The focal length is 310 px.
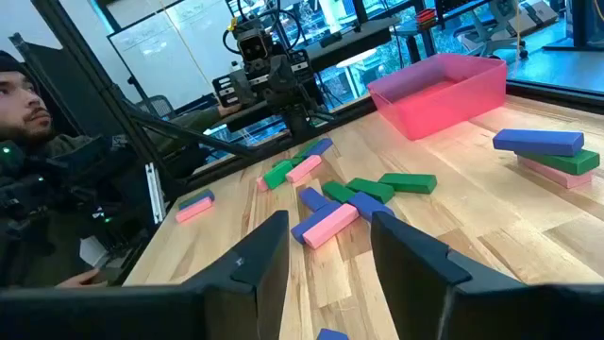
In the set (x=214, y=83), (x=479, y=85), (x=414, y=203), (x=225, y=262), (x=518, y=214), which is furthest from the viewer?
(x=214, y=83)

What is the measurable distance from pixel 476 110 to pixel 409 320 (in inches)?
20.11

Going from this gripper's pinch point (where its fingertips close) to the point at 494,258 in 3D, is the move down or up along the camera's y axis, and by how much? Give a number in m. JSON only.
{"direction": "down", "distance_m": 0.059}

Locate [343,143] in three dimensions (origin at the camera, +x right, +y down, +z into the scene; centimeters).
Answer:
(7.3, -5.7, 64.4)

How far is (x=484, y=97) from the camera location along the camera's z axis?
1.622 feet

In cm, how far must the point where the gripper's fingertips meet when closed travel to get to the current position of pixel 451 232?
24.9

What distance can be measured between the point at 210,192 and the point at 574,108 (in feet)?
2.12

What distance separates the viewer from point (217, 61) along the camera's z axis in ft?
9.85

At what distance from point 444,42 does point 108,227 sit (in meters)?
3.48

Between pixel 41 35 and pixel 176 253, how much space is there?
2803 millimetres

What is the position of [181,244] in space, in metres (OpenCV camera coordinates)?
(-0.224, 0.130, 0.539)

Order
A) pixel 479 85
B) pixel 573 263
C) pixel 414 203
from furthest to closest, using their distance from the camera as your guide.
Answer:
pixel 479 85 > pixel 414 203 > pixel 573 263

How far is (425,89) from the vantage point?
0.72 meters

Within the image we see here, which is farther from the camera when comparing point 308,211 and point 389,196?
point 308,211

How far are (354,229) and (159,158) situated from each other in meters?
0.56

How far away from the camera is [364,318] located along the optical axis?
0.27m

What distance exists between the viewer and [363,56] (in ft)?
3.65

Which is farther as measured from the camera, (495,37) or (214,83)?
(495,37)

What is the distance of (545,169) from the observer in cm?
32.3

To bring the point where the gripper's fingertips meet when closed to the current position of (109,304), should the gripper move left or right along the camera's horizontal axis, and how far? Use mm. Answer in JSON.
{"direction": "left", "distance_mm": 34}

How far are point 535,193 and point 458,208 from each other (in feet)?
0.24

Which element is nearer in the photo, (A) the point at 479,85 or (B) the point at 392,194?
(B) the point at 392,194

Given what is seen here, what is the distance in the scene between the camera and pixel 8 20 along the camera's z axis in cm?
225.3

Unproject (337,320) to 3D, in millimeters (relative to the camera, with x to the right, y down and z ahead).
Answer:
(26, 137, 279)

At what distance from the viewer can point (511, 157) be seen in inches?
14.95

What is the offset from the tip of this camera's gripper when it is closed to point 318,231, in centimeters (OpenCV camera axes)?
(0.1, 5.8, 27.3)

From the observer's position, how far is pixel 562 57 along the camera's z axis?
2.64m
